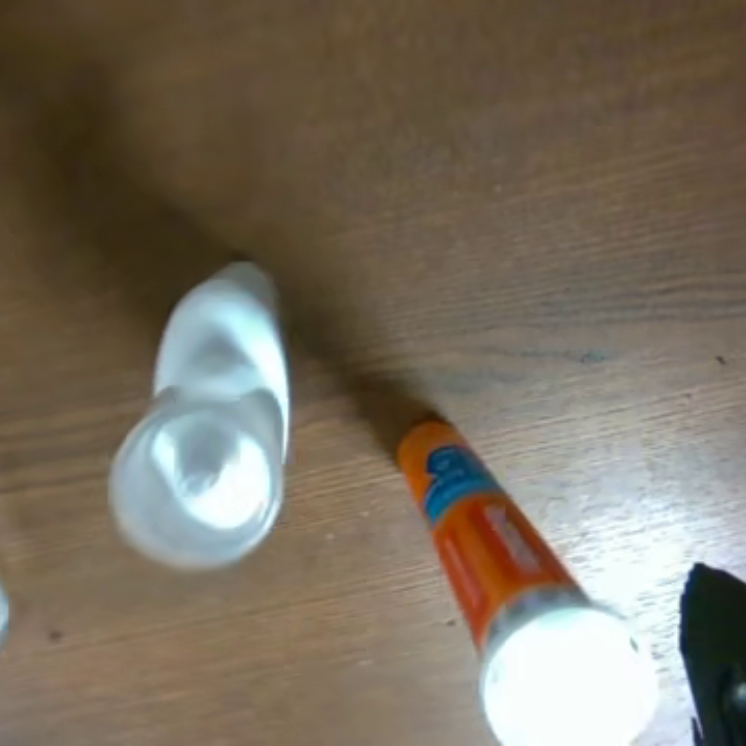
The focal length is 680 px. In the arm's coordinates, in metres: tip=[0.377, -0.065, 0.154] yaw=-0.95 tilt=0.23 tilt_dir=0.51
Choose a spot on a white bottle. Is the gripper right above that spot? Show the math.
White bottle: at (202, 434)
Where the gripper would land: (291, 375)
Error right in the image ≈ -0.020 m
Error up in the image ≈ 0.012 m (as if seen from straight overhead; perspective puts the point's pixel below the landing spot)
Image right, in the arm's axes = (cos(yaw), sin(yaw)) = (cos(-0.95), sin(-0.95)) = (0.582, -0.813)
Image up, in the arm's axes = (-sin(yaw), cos(yaw)) = (0.813, 0.582)
Move = error right * image right + error up * image up = -0.020 * (0.582, -0.813) + 0.012 * (0.813, 0.582) = (-0.002, 0.023) m
Goal = tip + move = (0.377, -0.065) + (-0.002, 0.023) = (0.375, -0.042) m
Distance to move = sqrt((-0.002)^2 + 0.023^2) = 0.023 m
Lined up (within 0.02 m)? 0.023 >= 0.02, so no
